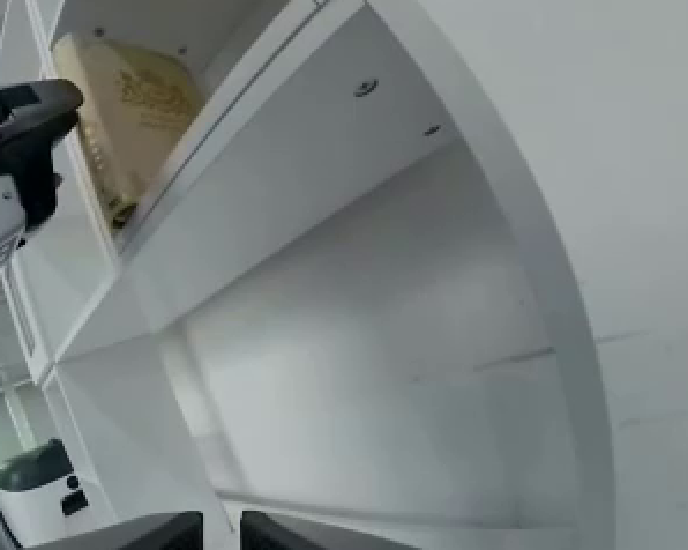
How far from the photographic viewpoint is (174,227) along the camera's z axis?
9.89 inches

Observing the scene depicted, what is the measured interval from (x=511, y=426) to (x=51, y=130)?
0.530 m

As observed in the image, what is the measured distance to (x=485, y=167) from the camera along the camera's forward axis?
5.16 inches

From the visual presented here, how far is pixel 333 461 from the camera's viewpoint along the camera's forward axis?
530 mm

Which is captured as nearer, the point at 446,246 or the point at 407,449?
the point at 446,246

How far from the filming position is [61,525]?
740 mm

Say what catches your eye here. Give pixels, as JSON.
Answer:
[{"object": "book", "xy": [144, 102]}]

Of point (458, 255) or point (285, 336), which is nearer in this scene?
point (458, 255)

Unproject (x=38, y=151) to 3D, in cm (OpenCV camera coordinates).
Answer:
(-22.4, -11.0, 20.1)

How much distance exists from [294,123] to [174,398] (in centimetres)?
65.3

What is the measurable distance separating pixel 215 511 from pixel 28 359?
23.78 inches

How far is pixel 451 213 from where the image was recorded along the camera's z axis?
39.6cm

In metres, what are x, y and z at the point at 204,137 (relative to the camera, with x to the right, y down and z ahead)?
(-0.077, -0.084, 0.193)

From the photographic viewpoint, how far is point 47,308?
0.512 metres

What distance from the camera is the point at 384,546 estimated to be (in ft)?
0.251

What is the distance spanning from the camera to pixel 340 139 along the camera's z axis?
0.838 feet

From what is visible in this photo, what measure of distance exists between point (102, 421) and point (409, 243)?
24.03 inches

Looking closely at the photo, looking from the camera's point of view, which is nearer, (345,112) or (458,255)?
(345,112)
